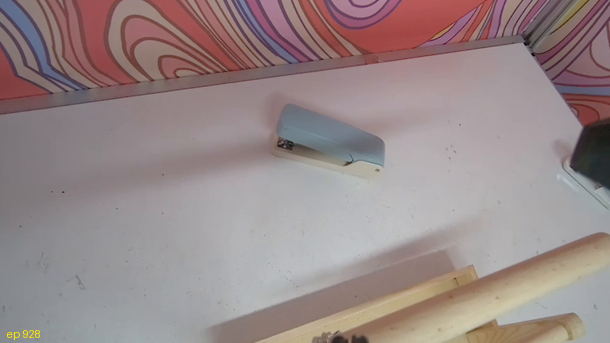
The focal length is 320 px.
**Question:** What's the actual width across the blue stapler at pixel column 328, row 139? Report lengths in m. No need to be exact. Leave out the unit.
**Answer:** 0.07

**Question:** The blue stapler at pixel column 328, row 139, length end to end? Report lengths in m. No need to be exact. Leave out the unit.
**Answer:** 0.14

